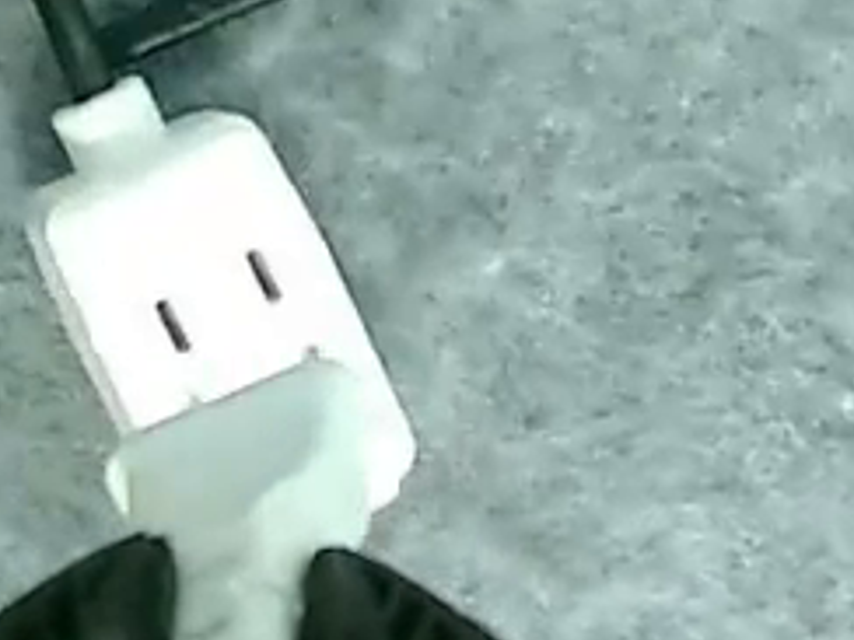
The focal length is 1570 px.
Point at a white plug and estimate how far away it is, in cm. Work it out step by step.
Position in the image: (194, 281)
Edges: (89, 369), (331, 257)
Size in the image = √((331 - 89)² + (369 - 257)²) = 267 px
Real size ≈ 3.0 cm
Distance = focal length · real size / size in the image = 1570 · 3.0 / 267 = 17.6 cm
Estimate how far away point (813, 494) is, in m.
0.209
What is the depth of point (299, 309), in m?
0.178
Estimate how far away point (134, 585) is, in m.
0.120
